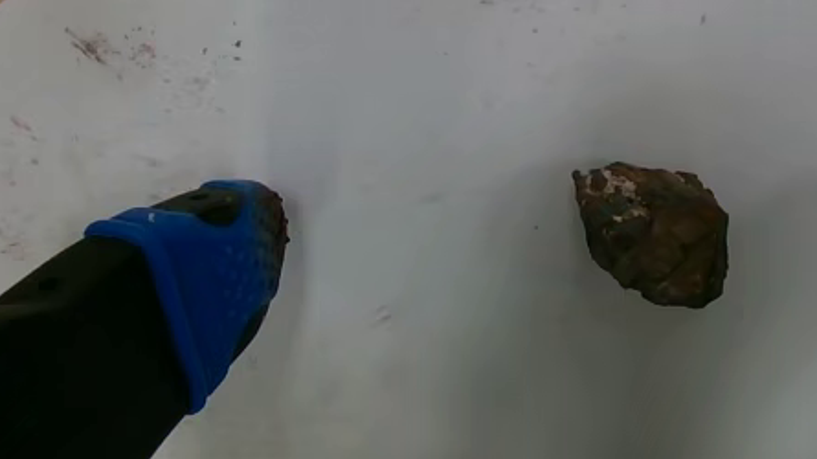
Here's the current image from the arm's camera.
> In this image, is the small brown mineral narrower than 0.8 centimeters?
No
> Estimate the distance from the camera to the small brown mineral. In cm, please. Reply in plain English.
The small brown mineral lies at roughly 9.8 centimeters from the camera.
